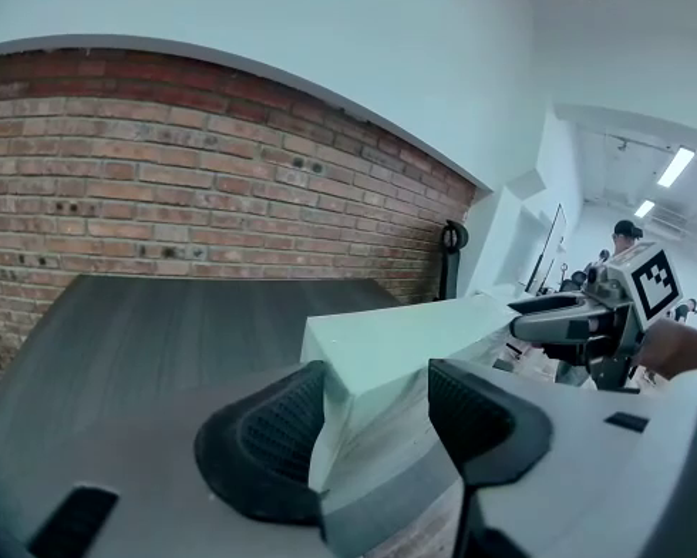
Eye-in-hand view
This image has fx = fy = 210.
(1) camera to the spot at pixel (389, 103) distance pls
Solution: Approximately 57.8 cm.
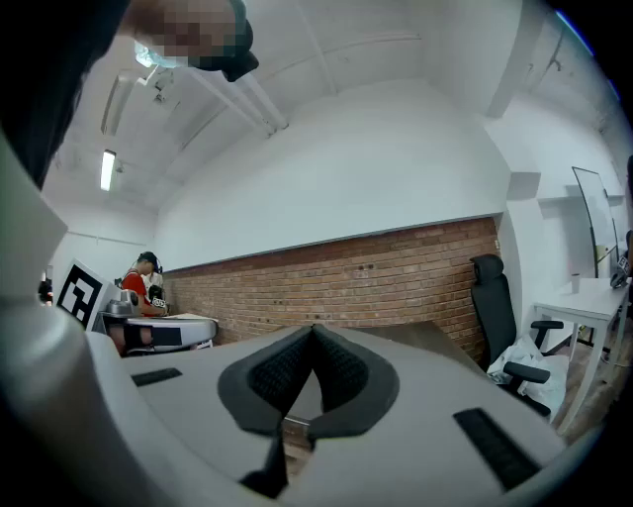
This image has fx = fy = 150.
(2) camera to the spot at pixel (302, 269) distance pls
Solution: Approximately 125.3 cm.
